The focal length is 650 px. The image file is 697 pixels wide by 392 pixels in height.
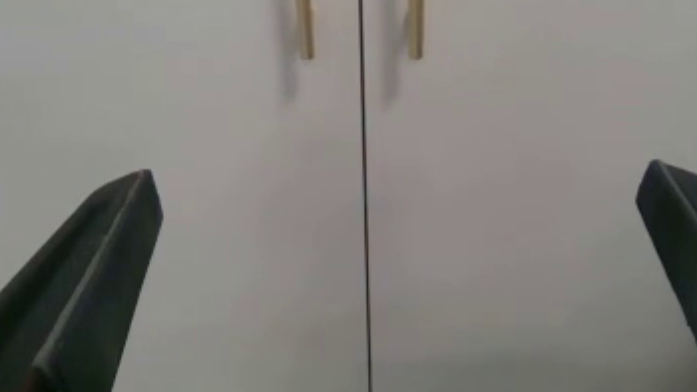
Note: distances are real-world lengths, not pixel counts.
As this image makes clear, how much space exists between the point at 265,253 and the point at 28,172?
220 millimetres

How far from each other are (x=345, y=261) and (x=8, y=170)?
311 mm

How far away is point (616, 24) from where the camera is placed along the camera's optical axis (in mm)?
490

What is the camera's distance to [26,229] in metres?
0.600

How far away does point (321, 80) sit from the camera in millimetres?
518

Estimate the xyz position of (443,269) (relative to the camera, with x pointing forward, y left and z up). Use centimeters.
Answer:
(63.0, -9.1, -7.3)

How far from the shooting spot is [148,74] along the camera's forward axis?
514 mm

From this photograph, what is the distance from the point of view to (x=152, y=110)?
0.531 m

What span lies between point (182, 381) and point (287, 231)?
25.0 centimetres

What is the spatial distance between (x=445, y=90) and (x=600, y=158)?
0.501ft

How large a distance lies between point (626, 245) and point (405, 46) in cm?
29.5

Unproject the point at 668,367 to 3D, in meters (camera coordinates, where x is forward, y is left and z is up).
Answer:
(0.710, -0.356, -0.191)

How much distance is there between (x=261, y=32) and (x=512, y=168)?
24.1 centimetres

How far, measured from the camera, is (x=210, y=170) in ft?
1.854

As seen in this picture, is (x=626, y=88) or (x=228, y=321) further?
(x=228, y=321)

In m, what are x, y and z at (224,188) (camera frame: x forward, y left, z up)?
(0.576, 0.111, 0.006)

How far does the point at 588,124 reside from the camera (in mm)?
538

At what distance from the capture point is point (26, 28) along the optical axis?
19.39 inches

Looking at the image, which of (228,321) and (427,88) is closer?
(427,88)

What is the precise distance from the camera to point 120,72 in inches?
20.21

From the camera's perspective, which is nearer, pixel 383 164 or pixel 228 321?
pixel 383 164
